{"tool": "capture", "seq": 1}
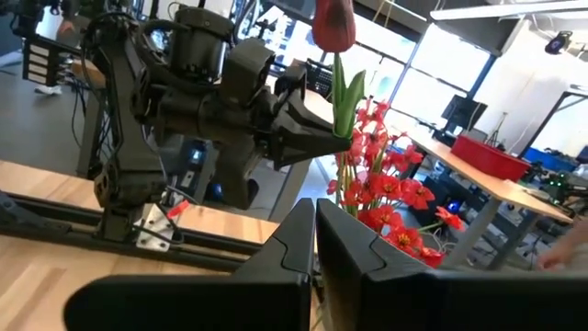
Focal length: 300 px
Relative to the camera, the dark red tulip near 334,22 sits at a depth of 203 mm.
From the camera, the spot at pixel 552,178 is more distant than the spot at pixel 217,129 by 2391 mm.
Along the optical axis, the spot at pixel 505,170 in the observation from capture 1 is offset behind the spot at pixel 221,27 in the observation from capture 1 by 2218 mm.
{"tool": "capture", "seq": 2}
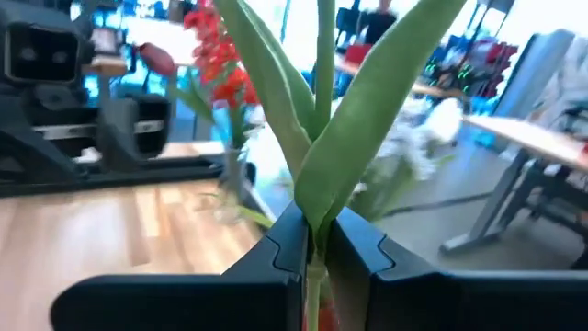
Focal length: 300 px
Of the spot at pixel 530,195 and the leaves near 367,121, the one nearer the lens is the leaves near 367,121.
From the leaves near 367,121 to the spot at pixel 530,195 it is 2962 mm.
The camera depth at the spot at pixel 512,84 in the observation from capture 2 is 4195 mm.
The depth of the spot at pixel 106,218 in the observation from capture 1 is 456 mm.
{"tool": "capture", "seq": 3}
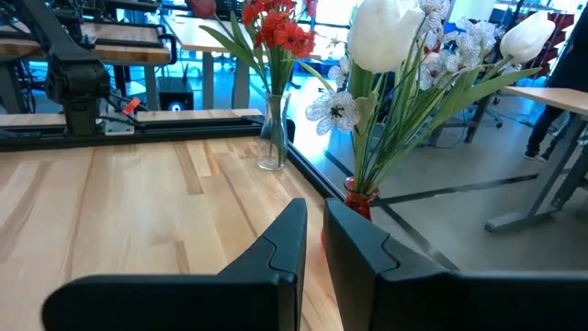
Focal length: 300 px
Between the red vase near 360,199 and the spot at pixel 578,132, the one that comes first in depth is the red vase near 360,199.
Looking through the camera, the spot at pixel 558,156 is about 1761 mm away.
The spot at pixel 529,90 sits 1706 mm from the camera.
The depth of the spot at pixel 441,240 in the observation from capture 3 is 1757 mm.
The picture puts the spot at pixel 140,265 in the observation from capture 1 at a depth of 470 mm.
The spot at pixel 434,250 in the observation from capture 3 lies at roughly 1675 mm from the camera.
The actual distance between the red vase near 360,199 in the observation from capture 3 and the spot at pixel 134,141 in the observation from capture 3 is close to 466 mm.
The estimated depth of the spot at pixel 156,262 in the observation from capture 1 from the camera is 485 mm.
